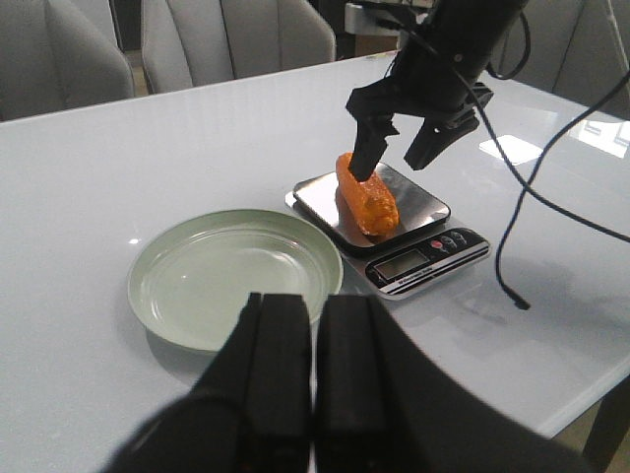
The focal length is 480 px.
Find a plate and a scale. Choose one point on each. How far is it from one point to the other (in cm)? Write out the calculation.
Plate: at (193, 278), depth ≈ 47.0 cm
Scale: at (427, 248), depth ≈ 49.4 cm
Gap across the image ≈ 23.5 cm
Depth gap = 49.4 - 47.0 = 2.4 cm
Total distance = √(gap across the image² + depth gap²) = √(23.5² + 2.4²) = 23.6 cm
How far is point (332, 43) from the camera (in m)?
1.20
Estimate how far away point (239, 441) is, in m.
0.07
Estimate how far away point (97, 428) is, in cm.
35.3
